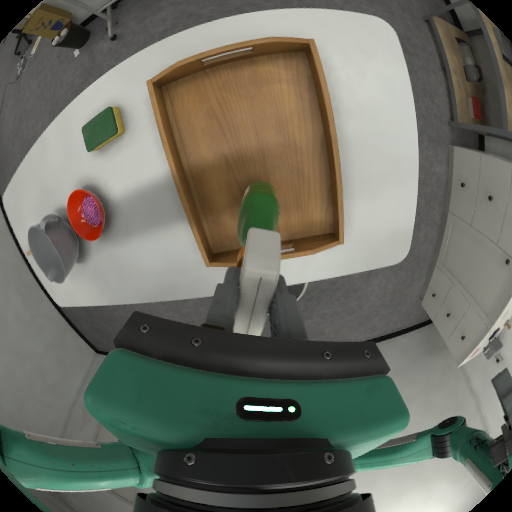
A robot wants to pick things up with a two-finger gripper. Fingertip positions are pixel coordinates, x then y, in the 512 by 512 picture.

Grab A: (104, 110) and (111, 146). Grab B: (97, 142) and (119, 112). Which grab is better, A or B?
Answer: A

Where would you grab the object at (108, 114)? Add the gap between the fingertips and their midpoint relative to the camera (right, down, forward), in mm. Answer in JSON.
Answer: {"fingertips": [[108, 147], [118, 105]], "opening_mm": 90, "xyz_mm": [-288, -261, 271]}

